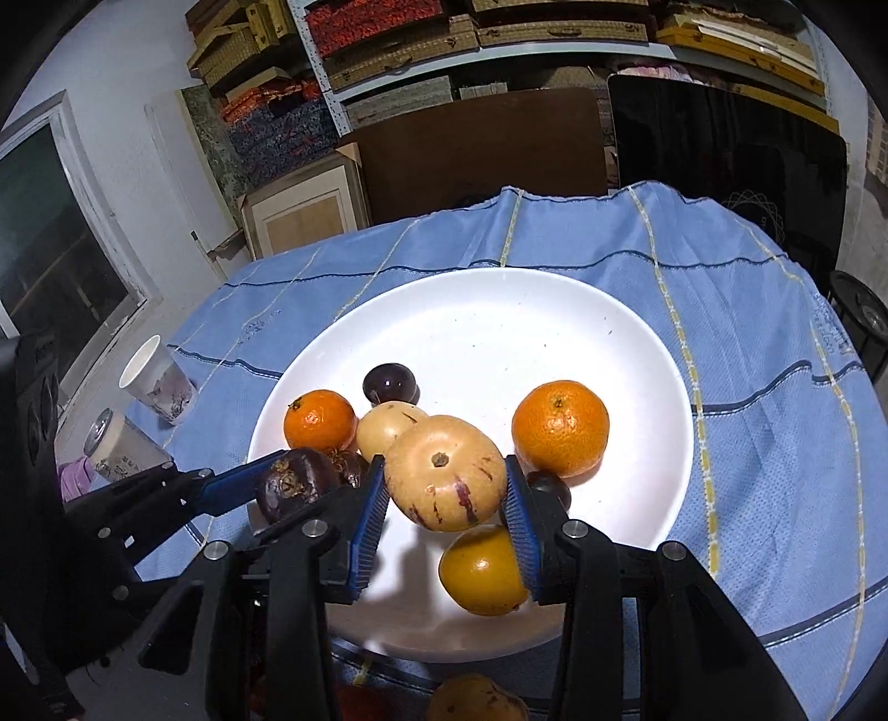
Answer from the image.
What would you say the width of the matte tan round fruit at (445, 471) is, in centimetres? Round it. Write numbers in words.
four centimetres
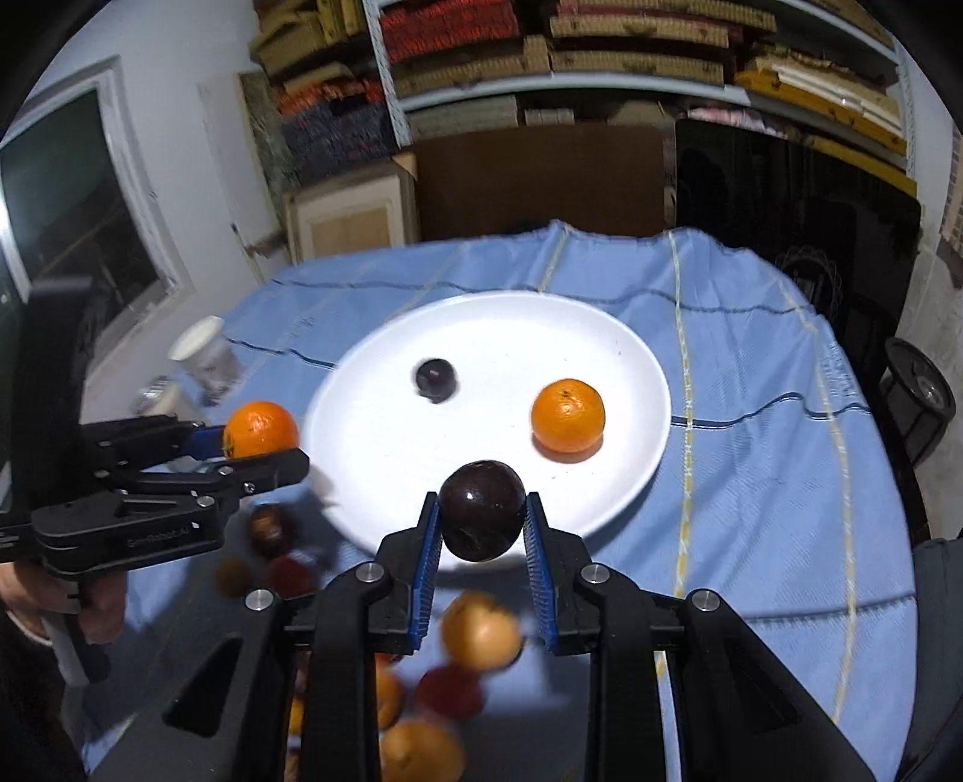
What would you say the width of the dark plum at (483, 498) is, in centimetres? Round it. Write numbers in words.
three centimetres
